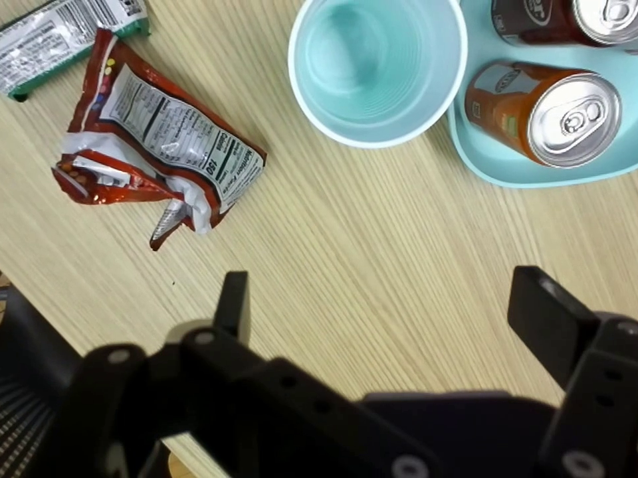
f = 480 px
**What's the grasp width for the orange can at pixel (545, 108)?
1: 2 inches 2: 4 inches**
1

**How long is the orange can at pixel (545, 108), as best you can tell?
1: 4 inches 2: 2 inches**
1

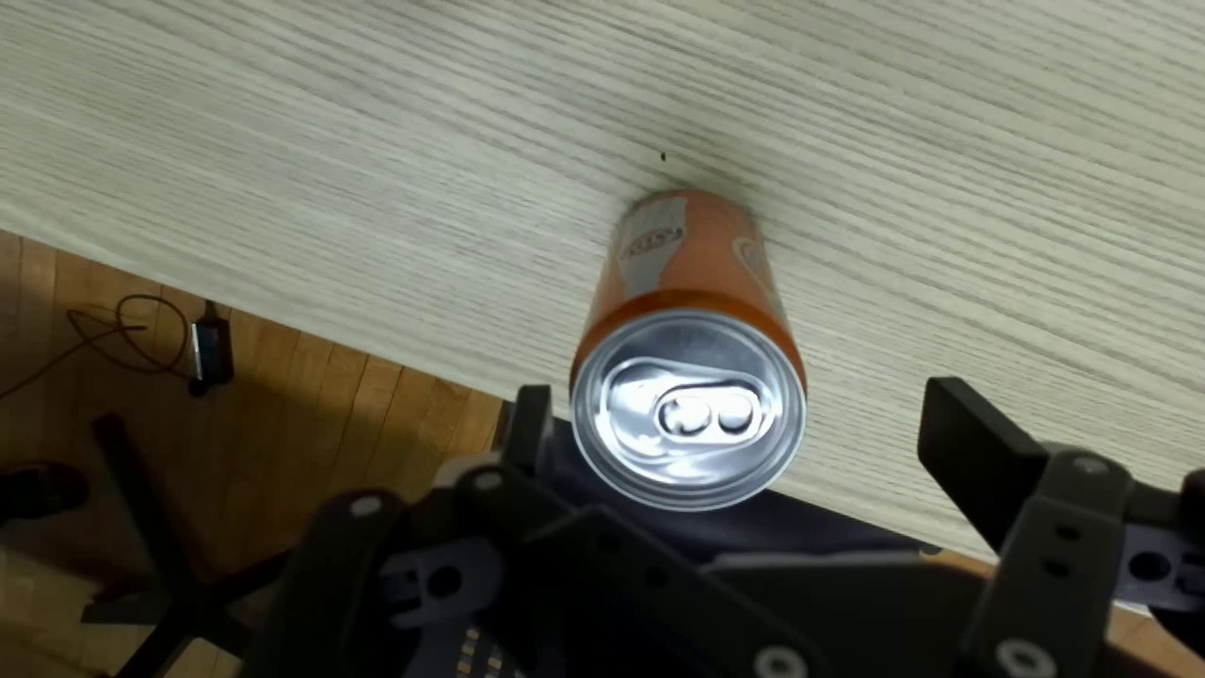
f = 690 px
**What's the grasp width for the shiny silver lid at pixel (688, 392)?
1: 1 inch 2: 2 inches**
2

